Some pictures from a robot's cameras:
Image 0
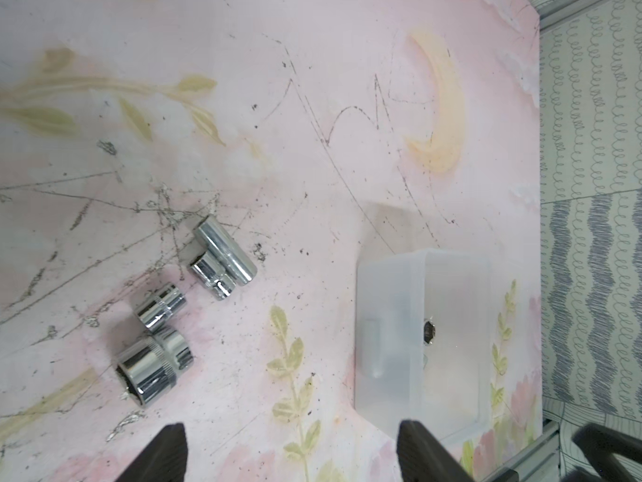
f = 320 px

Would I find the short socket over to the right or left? left
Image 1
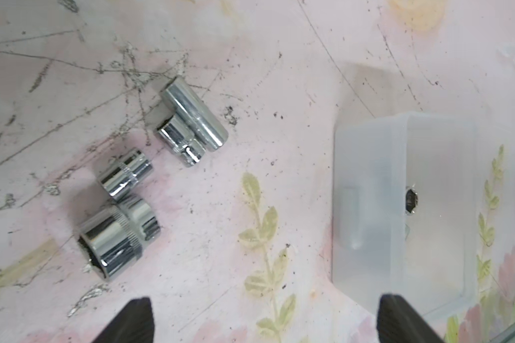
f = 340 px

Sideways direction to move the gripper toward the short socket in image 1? left
